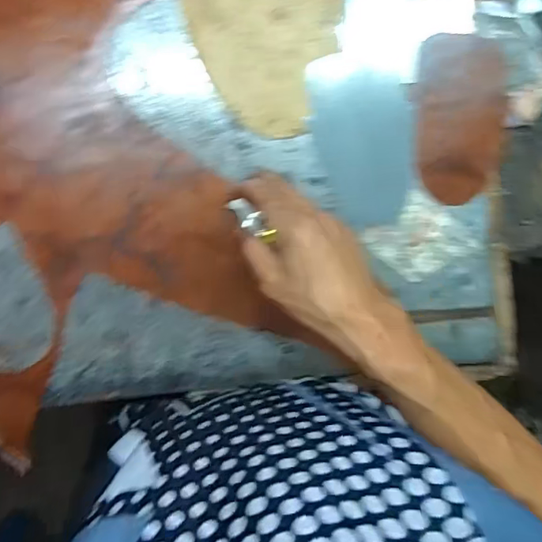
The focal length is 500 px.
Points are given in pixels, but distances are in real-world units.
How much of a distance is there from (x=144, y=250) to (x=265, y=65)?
206 mm

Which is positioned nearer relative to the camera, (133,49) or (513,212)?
(133,49)

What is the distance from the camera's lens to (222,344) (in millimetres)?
494

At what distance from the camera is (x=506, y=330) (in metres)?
0.541

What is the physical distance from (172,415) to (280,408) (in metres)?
0.084

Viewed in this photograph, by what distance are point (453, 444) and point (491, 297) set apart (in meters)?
0.194

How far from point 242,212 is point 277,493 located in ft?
0.603

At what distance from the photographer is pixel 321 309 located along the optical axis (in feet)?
1.231

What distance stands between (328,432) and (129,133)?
287mm

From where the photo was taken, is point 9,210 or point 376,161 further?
point 376,161

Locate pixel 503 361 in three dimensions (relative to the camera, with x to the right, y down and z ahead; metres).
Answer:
(0.227, 0.080, 0.554)

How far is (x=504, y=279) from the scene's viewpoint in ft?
1.725

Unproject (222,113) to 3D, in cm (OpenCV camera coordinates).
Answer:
(-4.5, -14.8, 44.9)

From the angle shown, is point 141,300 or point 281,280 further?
point 141,300

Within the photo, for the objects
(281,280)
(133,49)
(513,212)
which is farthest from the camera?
(513,212)

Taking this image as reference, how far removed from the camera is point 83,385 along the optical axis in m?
0.479

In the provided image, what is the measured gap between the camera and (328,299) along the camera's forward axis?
0.373 m

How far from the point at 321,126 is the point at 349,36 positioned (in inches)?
3.61

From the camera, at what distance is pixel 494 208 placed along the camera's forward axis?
1.668 ft

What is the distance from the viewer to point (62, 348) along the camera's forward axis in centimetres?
47.1

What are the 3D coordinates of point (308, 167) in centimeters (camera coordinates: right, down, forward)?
(3.5, -10.1, 47.6)

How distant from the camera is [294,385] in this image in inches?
17.49

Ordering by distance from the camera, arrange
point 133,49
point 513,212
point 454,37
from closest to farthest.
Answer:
point 133,49 < point 454,37 < point 513,212
